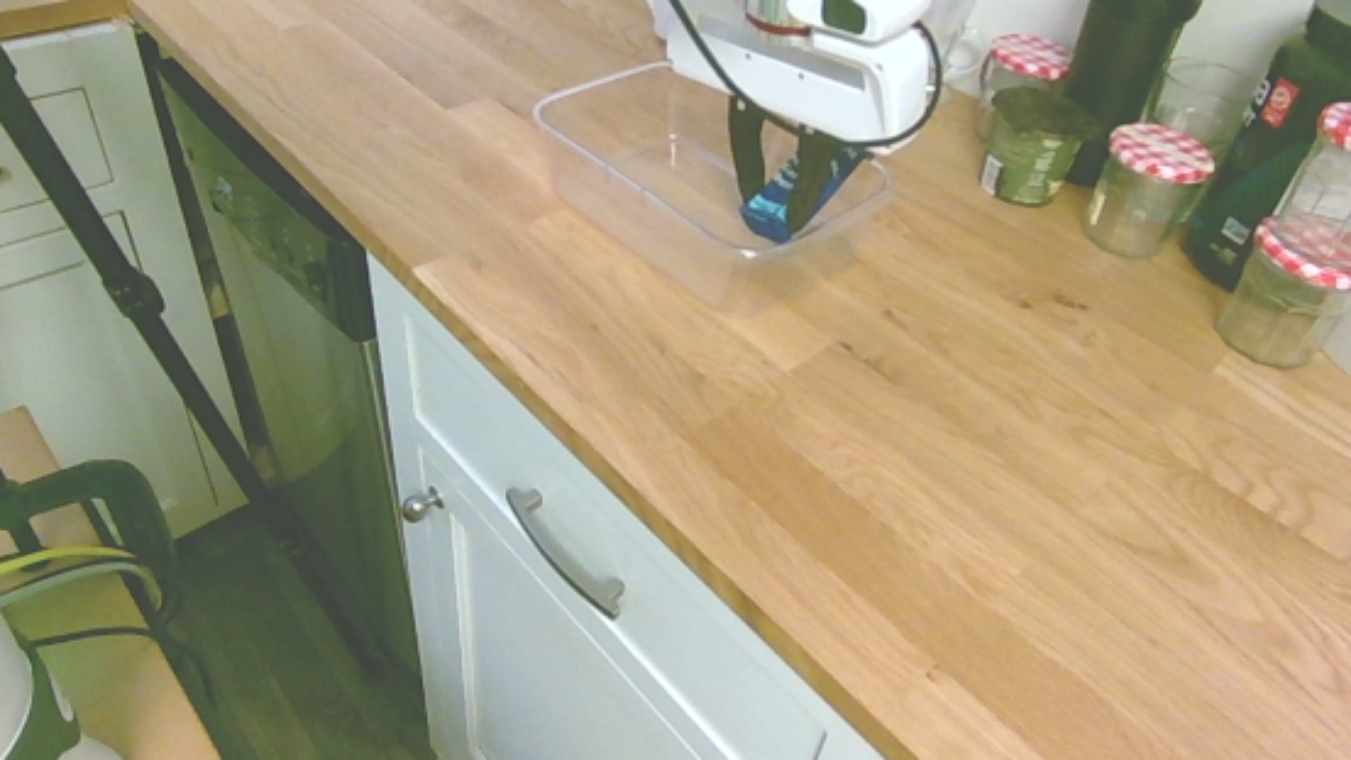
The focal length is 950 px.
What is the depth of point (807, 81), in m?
0.636
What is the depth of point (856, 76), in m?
0.611
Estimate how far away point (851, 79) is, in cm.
61.5
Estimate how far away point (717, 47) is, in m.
0.676
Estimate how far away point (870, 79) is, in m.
0.601
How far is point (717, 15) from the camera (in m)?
0.666
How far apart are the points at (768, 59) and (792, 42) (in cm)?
2.4
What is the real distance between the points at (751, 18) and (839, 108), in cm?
8.4
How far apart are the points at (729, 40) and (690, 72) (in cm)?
4.9
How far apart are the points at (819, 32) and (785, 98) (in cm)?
6.6
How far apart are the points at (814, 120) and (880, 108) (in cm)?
5.6
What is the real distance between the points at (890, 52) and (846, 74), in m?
0.040
